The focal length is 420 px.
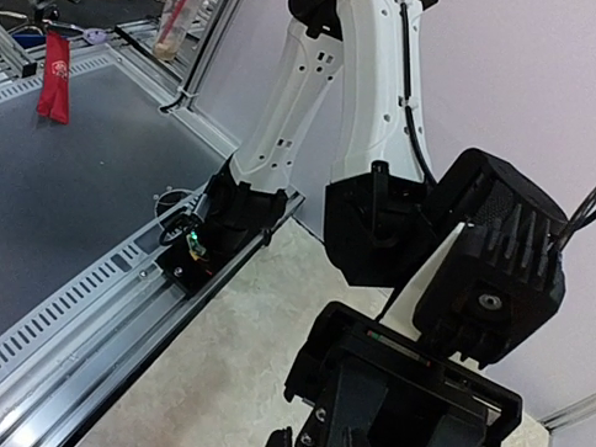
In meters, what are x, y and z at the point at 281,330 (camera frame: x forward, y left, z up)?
(0.565, 0.023, -0.147)

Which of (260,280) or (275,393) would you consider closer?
(275,393)

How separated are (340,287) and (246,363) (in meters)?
0.226

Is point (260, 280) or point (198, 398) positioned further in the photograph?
point (260, 280)

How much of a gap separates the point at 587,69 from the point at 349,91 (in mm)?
396

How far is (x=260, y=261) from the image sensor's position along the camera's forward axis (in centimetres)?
62.6

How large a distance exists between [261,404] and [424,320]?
405mm

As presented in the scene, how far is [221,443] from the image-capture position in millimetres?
423

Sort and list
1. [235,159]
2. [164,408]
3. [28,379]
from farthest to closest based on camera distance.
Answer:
1. [235,159]
2. [164,408]
3. [28,379]

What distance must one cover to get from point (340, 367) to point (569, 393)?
82.7 cm

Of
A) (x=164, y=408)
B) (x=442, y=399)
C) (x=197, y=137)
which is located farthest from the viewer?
(x=197, y=137)

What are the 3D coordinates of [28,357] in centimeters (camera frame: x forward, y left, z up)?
(37.1, 28.9, -14.1)

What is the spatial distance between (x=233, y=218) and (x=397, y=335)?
342 millimetres

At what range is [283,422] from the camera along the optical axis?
477mm

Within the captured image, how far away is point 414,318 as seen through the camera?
0.445ft

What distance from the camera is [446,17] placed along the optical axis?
1.692 feet

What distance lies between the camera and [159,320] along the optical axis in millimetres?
484

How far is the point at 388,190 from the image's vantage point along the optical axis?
28.0 cm

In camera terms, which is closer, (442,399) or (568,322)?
(442,399)

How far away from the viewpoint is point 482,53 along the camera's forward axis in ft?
1.695

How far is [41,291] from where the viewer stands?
0.424 meters

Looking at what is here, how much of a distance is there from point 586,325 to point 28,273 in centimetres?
87.1

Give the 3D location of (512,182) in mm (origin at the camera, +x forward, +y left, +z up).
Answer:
(203, -114, 22)
